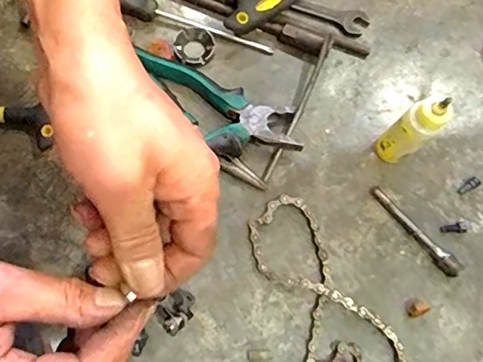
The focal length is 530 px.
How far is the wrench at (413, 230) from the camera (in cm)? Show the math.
Edge pixels: (371, 187), (458, 274)
Real span across the view ≈ 10.7 cm
Apparent span = √((458 − 371)² + (274 − 187)²) = 123 px
Distance from the camera = focal length × real span / apparent span = 530 × 10.7 / 123 = 46.1 cm
